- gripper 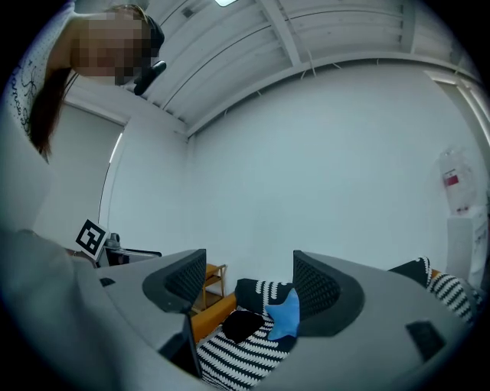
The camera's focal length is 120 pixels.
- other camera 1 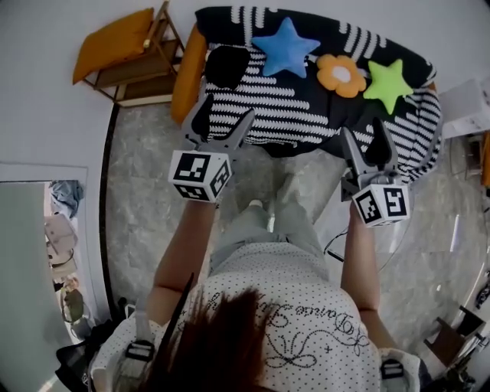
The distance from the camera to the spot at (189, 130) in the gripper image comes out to 163.3 centimeters.
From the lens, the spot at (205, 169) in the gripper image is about 147.2 centimeters away.
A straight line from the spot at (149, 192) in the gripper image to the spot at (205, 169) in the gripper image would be 75.5 centimeters long.
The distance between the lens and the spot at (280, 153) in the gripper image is 96.8 centimeters.
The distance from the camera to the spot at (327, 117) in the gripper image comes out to 77.7 centimeters.
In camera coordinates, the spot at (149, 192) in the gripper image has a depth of 114.1 centimeters.
